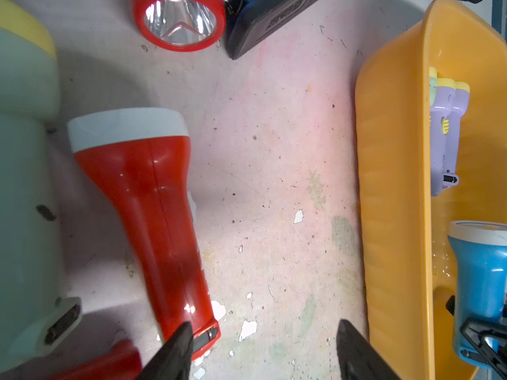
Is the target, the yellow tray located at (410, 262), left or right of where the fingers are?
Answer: right
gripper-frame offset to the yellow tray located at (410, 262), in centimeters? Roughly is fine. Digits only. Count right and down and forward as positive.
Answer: (12, 4, 8)
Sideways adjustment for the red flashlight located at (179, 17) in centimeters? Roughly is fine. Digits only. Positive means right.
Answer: -4
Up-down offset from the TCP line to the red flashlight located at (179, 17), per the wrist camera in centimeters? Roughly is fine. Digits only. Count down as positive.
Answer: -11
